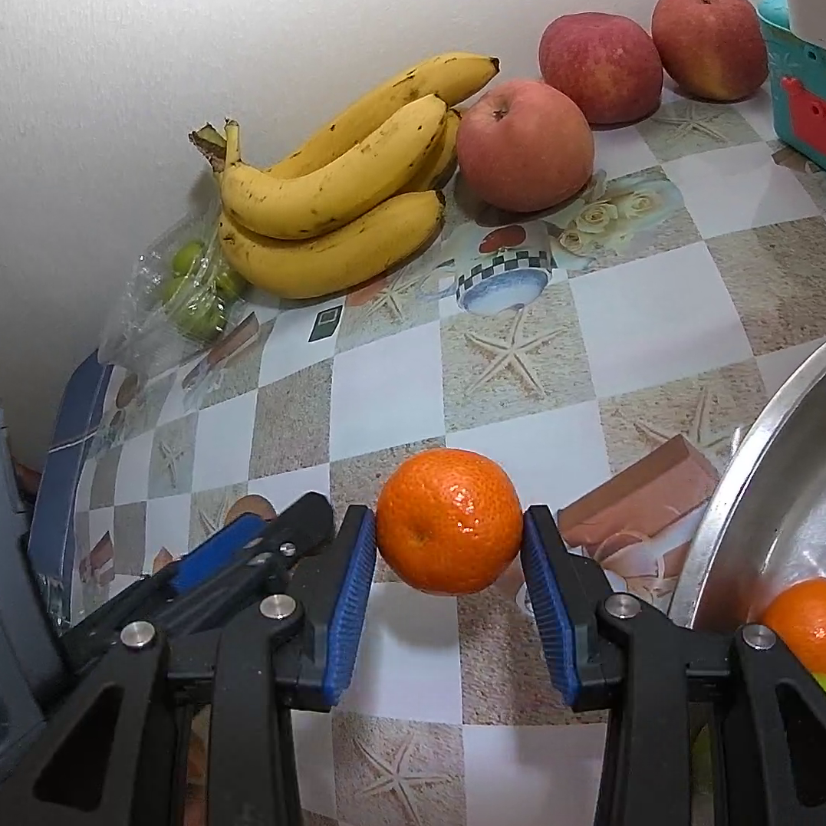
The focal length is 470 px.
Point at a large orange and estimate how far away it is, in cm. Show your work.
Location: (447, 508)
Opposite edges: (376, 521), (521, 521)
Size in the image = 521 − 376 = 145 px
True size ≈ 3.7 cm
Distance = focal length × true size ÷ size in the image = 470 × 3.7 ÷ 145 = 12.0 cm
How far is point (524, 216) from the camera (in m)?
0.241
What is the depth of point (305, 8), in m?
0.239
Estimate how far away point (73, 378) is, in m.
0.589
